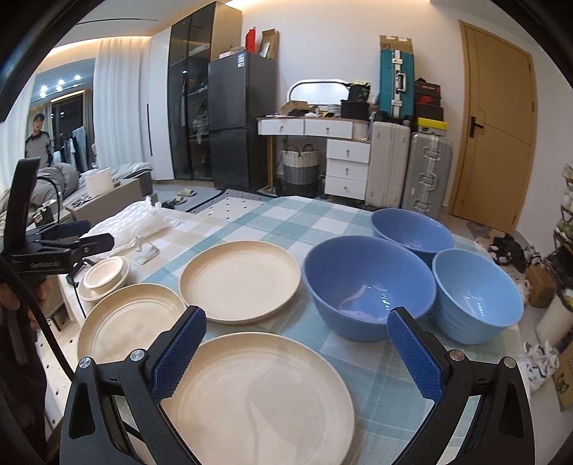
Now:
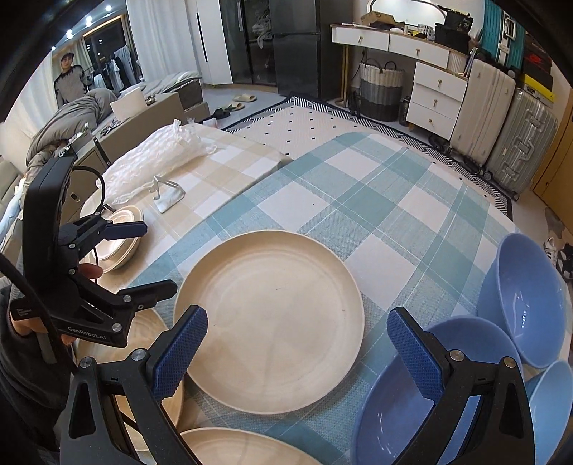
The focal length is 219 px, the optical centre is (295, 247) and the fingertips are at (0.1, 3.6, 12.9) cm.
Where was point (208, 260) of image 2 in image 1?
[193, 266]
